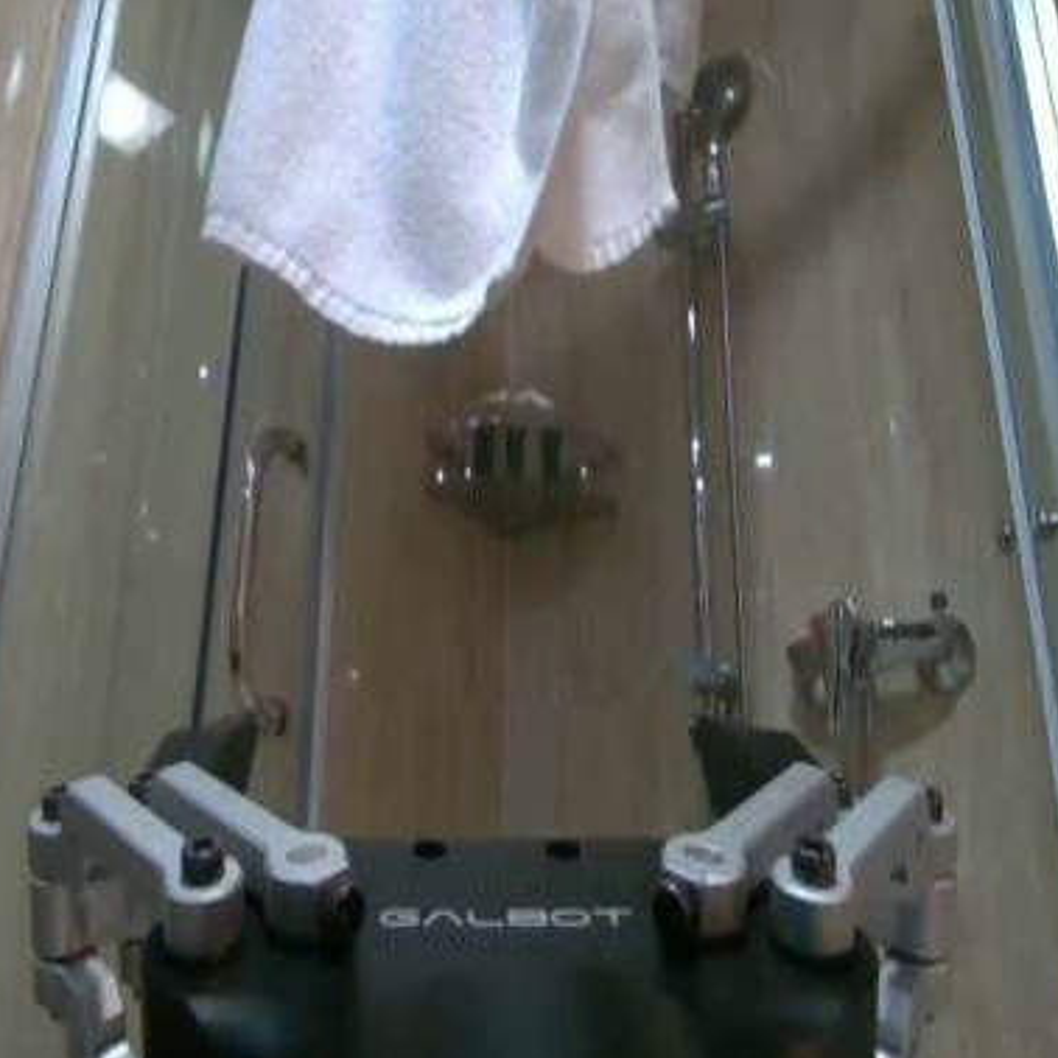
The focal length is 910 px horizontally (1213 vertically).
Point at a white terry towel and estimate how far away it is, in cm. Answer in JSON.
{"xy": [471, 23], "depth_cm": 58.0}
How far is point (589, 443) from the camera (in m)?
1.526
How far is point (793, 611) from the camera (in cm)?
124.0
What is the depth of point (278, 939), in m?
0.124
